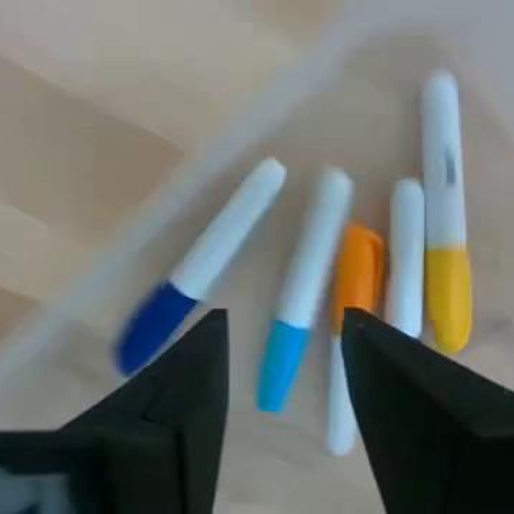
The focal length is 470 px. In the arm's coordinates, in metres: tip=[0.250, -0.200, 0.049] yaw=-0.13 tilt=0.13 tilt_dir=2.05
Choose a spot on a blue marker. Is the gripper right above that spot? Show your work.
Blue marker: at (174, 297)
Where the gripper would land: (291, 276)
Error right in the picture: about -0.037 m
Error up in the picture: about -0.007 m
Picture right, in the arm's axes = (cos(yaw), sin(yaw)) = (cos(-0.13), sin(-0.13)) = (0.992, -0.130)
Picture up, in the arm's axes = (-sin(yaw), cos(yaw)) = (0.130, 0.992)
Move = error right * picture right + error up * picture up = -0.037 * (0.992, -0.130) + (-0.007) * (0.130, 0.992) = (-0.038, -0.002) m
New position = tip + move = (0.250, -0.200) + (-0.038, -0.002) = (0.212, -0.202) m
Length of the move = sqrt((-0.038)^2 + (-0.002)^2) = 0.038 m
Lined up (within 0.02 m)? 0.038 >= 0.02, so no
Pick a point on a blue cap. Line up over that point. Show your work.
Blue cap: at (286, 344)
Where the gripper would land: (291, 276)
Error right in the picture: about -0.001 m
Error up in the picture: about -0.023 m
Picture right, in the arm's axes = (cos(yaw), sin(yaw)) = (cos(-0.13), sin(-0.13)) = (0.992, -0.130)
Picture up, in the arm's axes = (-sin(yaw), cos(yaw)) = (0.130, 0.992)
Move = error right * picture right + error up * picture up = -0.001 * (0.992, -0.130) + (-0.023) * (0.130, 0.992) = (-0.004, -0.023) m
New position = tip + move = (0.250, -0.200) + (-0.004, -0.023) = (0.246, -0.223) m
Length of the move = sqrt((-0.004)^2 + (-0.023)^2) = 0.023 m
Lined up before moving (within 0.02 m)? 0.023 >= 0.02, so no
